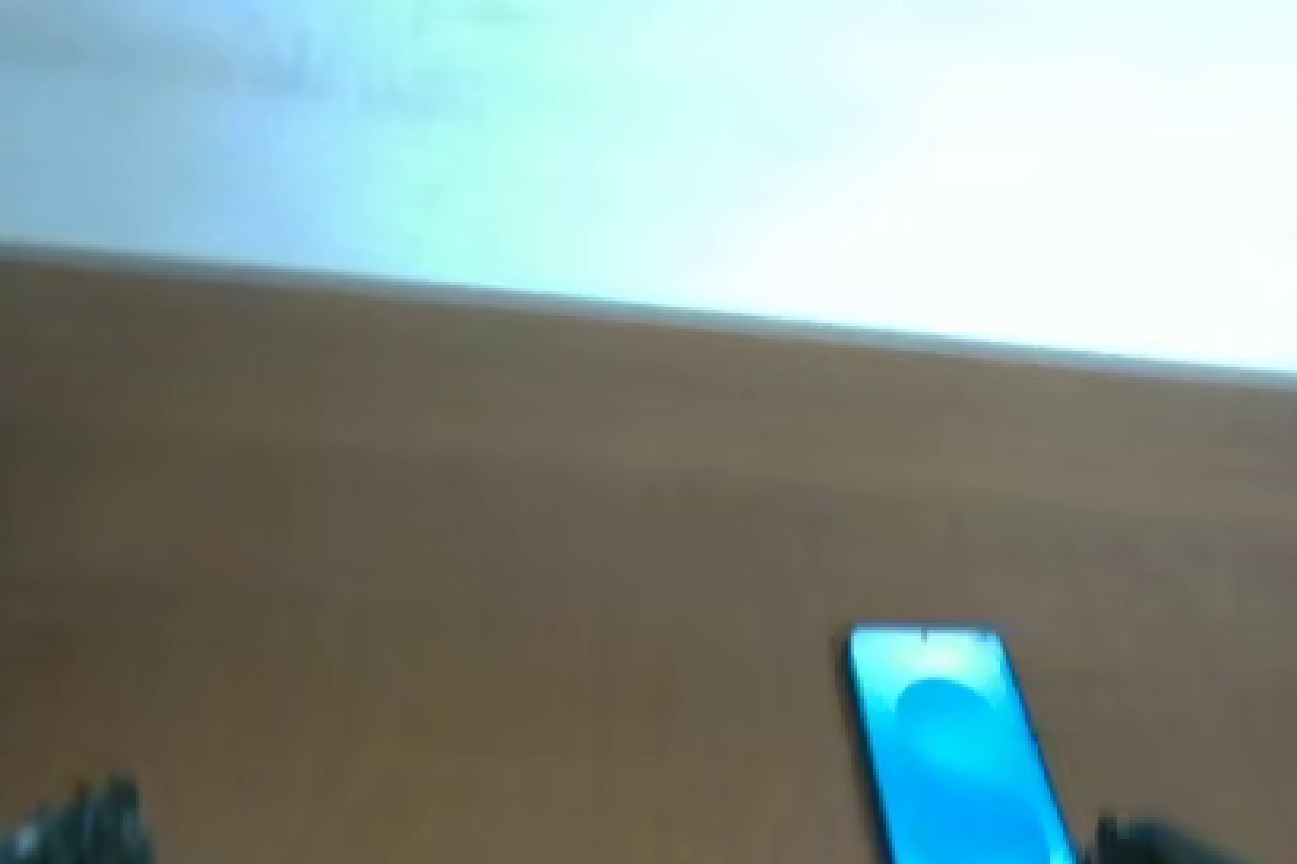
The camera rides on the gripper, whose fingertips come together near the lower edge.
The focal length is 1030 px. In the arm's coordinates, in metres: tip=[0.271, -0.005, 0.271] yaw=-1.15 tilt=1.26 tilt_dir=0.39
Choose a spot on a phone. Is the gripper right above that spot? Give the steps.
Phone: pixel (982, 849)
Spot straight below the gripper: below the picture
Error right in the picture ≈ 0.162 m
Error up in the picture ≈ 0.146 m
Picture right, in the arm's axes = (cos(yaw), sin(yaw)) = (cos(-1.15), sin(-1.15)) = (0.408, -0.913)
Picture up, in the arm's axes = (-sin(yaw), cos(yaw)) = (0.913, 0.408)
Move = error right · picture right + error up · picture up = 0.162 · (0.408, -0.913) + 0.146 · (0.913, 0.408) = (0.199, -0.088) m
New position = tip + move = (0.271, -0.005) + (0.199, -0.088) = (0.470, -0.093) m
Distance to move = √(0.199² + (-0.088)²) = 0.218 m
Lined up (within 0.02 m)? 0.218 ≥ 0.02, so no
